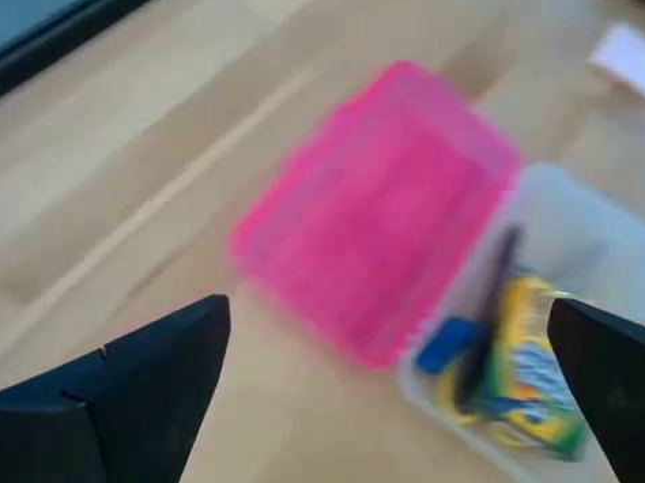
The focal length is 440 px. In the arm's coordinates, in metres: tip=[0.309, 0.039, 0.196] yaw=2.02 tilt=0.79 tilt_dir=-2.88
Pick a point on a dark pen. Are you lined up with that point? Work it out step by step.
Dark pen: pixel (505, 267)
Going straight down, the gripper lands at: (309, 398)
Error right in the picture ≈ 0.147 m
Error up in the picture ≈ 0.097 m
Picture right, in the arm's axes = (cos(yaw), sin(yaw)) = (cos(2.02), sin(2.02)) = (-0.434, 0.901)
Picture up, in the arm's axes = (-sin(yaw), cos(yaw)) = (-0.901, -0.434)
Move = error right × picture right + error up × picture up = 0.147 × (-0.434, 0.901) + 0.097 × (-0.901, -0.434) = (-0.151, 0.090) m
New position = tip + move = (0.309, 0.039) + (-0.151, 0.090) = (0.158, 0.129) m
Length of the move = √((-0.151)² + 0.090²) = 0.176 m
Lined up (within 0.02 m)? 0.176 ≥ 0.02, so no
